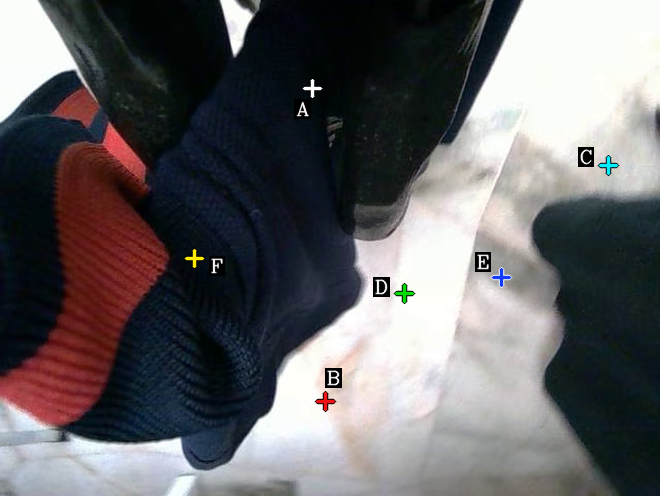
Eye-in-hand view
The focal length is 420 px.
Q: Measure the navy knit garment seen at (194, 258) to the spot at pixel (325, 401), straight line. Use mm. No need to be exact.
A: 709 millimeters.
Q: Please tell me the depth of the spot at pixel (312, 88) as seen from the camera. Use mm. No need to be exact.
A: 64 millimeters.
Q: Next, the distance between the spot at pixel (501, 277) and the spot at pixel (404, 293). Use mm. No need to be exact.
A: 156 millimeters.
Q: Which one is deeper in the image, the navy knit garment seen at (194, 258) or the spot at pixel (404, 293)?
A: The spot at pixel (404, 293).
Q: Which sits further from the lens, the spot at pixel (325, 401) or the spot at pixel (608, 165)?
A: The spot at pixel (325, 401).
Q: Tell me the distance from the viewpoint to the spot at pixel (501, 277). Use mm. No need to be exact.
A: 658 millimeters.
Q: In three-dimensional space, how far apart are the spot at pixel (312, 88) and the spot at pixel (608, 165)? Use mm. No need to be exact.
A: 706 millimeters.
